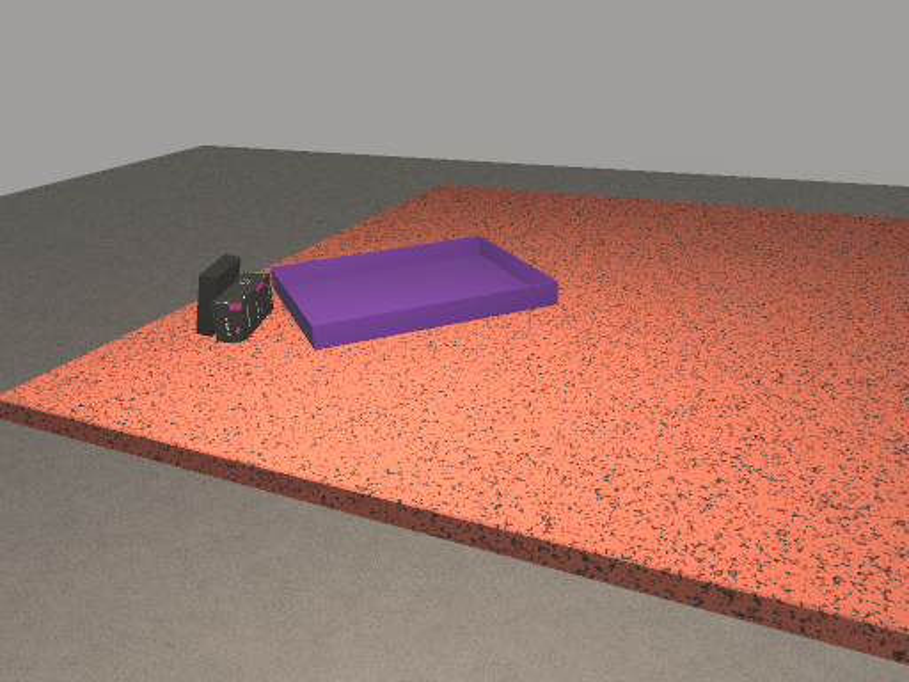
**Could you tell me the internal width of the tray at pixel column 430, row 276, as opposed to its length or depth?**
10.3 in

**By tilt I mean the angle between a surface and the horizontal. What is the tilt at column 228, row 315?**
90°

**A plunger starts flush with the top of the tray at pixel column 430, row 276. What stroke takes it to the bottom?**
1.3 in

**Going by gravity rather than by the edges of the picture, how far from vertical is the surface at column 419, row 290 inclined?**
90°

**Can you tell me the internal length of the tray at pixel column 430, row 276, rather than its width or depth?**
13.8 in

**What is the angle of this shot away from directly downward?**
67°

